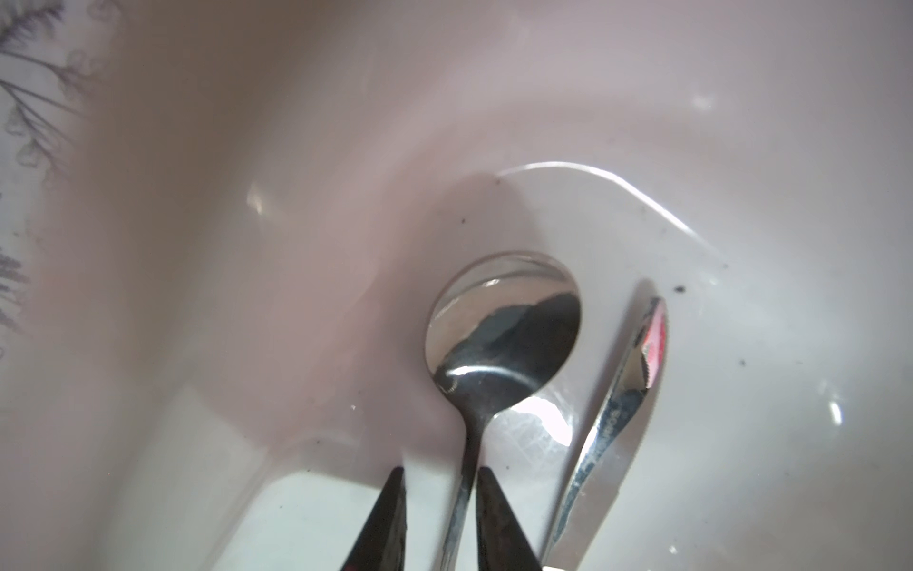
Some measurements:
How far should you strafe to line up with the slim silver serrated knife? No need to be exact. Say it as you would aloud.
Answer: Two inches right.
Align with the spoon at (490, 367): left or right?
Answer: Right.
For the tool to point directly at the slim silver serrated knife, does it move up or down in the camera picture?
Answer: Up.
